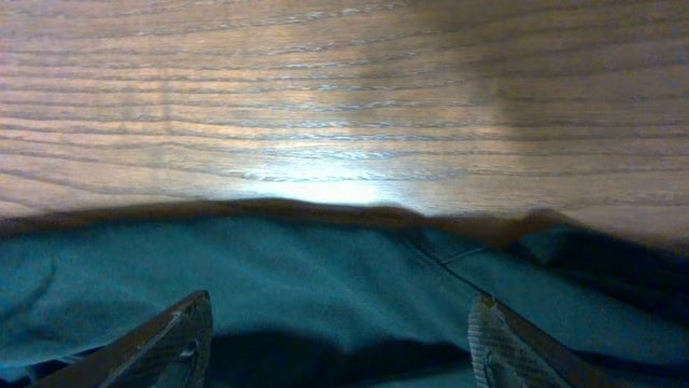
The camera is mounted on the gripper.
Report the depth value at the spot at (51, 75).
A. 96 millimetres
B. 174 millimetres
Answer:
B
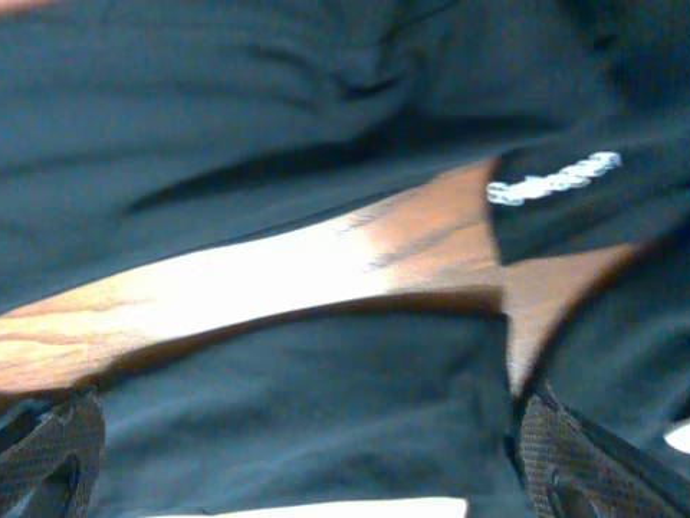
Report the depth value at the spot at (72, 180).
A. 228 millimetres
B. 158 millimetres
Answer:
A
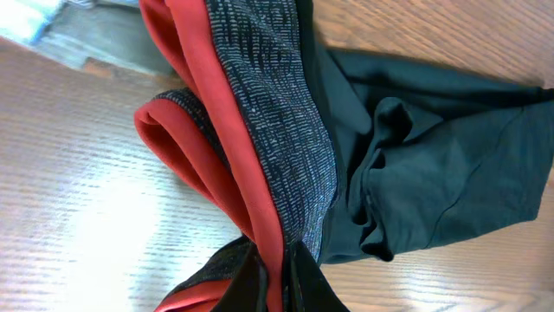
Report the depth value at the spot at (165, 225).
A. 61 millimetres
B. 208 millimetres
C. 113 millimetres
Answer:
B
